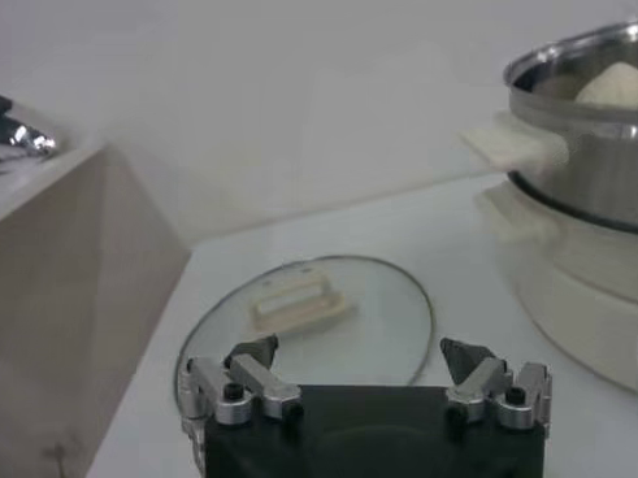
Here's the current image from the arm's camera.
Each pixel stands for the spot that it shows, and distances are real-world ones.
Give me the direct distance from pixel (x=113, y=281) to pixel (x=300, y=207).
36.2 cm
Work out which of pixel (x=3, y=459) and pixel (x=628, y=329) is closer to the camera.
pixel (x=628, y=329)
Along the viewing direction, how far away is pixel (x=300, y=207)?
70.4 cm
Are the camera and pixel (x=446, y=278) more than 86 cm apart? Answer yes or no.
no
